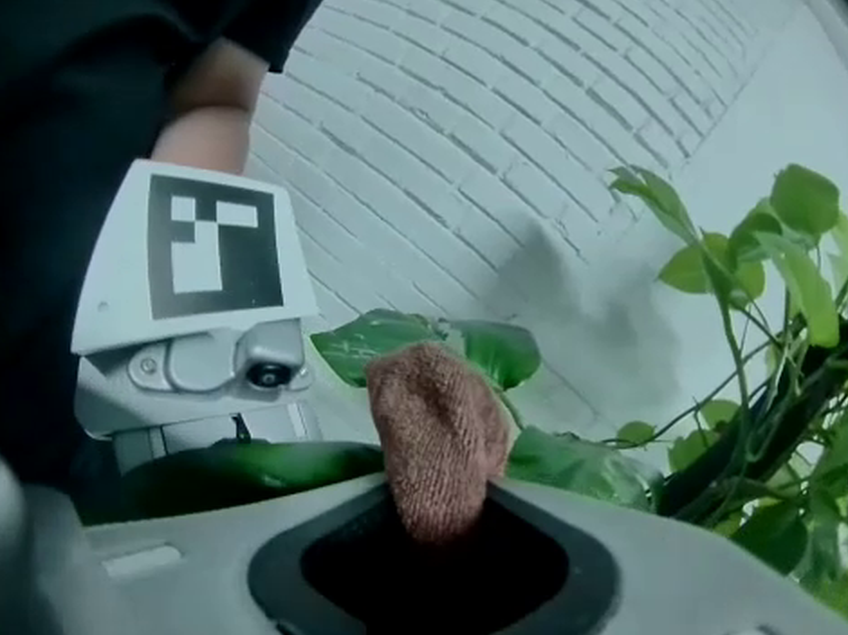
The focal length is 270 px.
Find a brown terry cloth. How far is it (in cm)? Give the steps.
Position in the image: (441, 423)
Opposite edges: (421, 343), (467, 531)
Size in pixels = √((467 - 421)² + (531 - 343)²) = 194 px
Actual size ≈ 6.8 cm
Distance from the camera = focal length × actual size / size in pixels = 270 × 6.8 / 194 = 9.5 cm
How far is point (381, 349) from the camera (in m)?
0.237
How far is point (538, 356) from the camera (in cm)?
29.0
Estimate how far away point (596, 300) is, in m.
0.472
